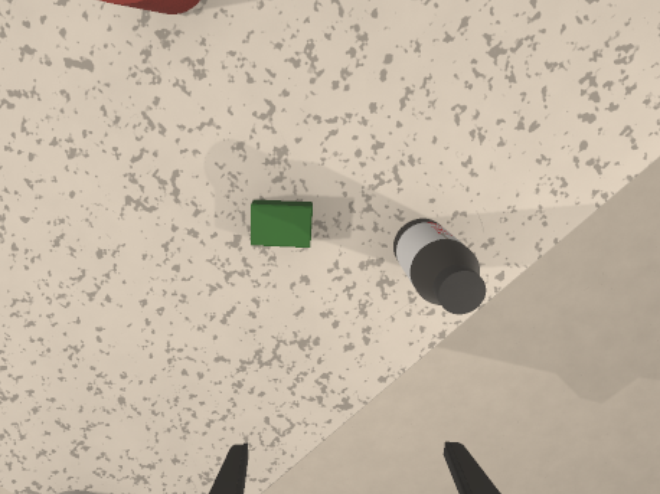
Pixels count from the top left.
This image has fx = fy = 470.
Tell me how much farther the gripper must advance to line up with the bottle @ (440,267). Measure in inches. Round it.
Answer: 8in
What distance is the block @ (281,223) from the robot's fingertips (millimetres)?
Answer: 284mm
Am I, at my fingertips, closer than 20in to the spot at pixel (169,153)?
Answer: yes
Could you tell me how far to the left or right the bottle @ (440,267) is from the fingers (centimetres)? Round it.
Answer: 8cm right
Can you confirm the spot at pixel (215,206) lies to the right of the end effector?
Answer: no
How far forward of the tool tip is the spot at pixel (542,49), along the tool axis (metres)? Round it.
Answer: 0.31m
